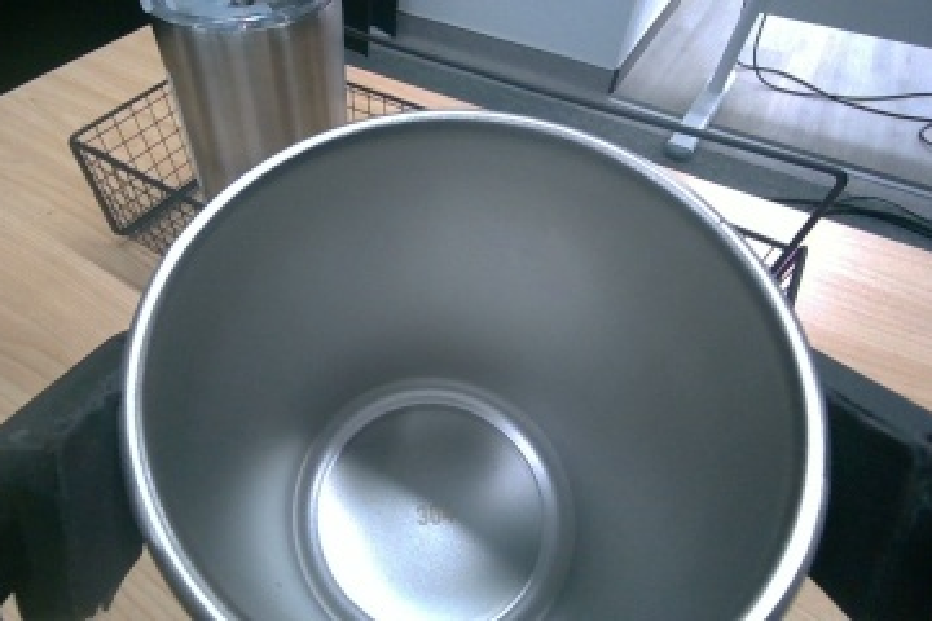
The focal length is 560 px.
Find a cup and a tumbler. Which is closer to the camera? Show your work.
Cup: pixel (469, 389), depth ~ 11.6 cm
Tumbler: pixel (247, 78), depth ~ 24.6 cm
Depths: 11.6 < 24.6
Closer: cup
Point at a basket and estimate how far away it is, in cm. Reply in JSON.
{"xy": [125, 166], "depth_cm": 30.0}
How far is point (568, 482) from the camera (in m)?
0.102
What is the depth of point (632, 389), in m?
0.090
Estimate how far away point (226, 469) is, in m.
0.084
